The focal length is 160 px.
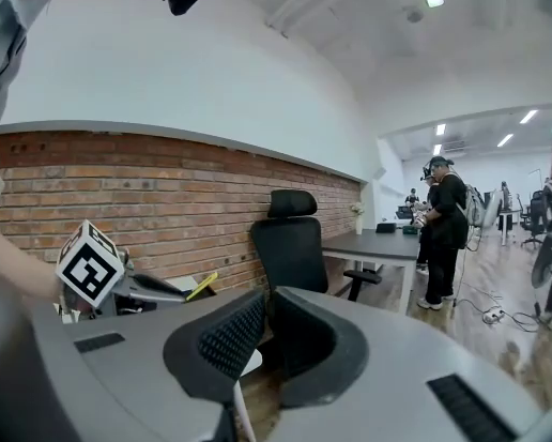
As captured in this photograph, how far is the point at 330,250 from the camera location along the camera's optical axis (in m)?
1.247

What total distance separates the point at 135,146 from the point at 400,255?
1.576 metres

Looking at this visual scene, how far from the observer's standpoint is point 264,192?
1.085 m

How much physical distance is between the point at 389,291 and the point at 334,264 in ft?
2.965

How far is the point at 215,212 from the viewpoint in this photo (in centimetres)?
85.6

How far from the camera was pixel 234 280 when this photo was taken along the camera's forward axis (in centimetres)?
93.8

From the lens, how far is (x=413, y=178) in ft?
13.719

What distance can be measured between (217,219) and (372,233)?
5.307ft

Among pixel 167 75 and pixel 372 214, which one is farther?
pixel 372 214

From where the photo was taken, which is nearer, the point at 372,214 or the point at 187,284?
the point at 187,284

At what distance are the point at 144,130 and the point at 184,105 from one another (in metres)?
0.218

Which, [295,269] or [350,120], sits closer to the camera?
[295,269]

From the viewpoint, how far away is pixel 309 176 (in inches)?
55.97

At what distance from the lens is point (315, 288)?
3.459 ft

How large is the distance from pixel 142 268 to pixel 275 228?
30.11 inches

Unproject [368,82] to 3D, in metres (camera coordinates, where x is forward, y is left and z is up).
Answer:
(1.983, -1.607, 2.291)

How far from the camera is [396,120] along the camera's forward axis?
6.022ft

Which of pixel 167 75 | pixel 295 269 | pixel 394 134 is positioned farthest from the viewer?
pixel 394 134

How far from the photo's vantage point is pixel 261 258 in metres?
0.947

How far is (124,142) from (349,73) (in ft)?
10.357

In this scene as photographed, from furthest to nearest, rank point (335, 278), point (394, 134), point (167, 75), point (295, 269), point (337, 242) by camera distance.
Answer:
point (394, 134) → point (335, 278) → point (337, 242) → point (295, 269) → point (167, 75)

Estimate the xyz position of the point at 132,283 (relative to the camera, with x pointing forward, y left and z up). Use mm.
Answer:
(192, 220, -101)

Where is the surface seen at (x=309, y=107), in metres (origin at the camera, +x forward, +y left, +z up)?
(1.242, -0.313, 1.011)
